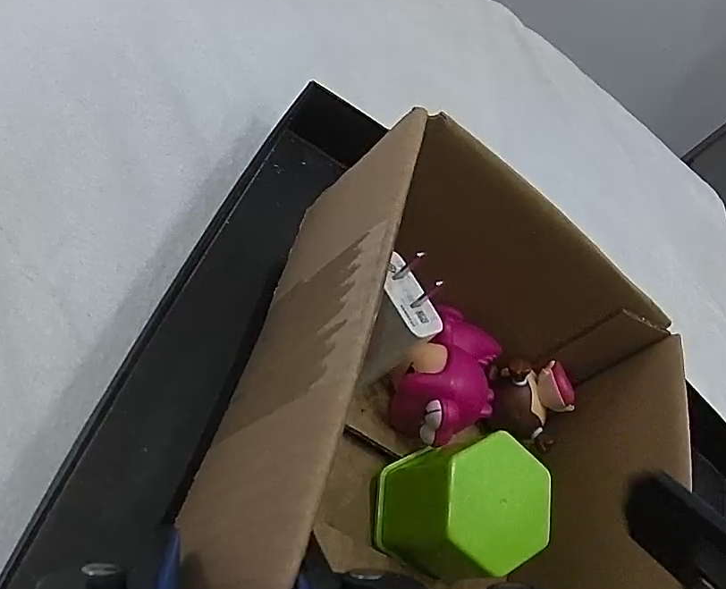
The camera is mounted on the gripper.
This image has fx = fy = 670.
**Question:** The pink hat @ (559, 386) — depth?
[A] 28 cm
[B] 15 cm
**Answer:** A

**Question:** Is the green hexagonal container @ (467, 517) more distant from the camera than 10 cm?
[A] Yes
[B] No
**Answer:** A

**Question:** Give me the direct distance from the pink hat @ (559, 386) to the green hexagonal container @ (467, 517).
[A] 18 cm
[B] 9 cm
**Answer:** B

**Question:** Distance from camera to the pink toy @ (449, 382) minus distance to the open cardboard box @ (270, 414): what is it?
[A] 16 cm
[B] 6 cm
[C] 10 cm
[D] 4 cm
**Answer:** C

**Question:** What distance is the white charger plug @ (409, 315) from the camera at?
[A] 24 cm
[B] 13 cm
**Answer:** A

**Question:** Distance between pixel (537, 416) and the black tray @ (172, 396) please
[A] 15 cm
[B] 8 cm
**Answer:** A

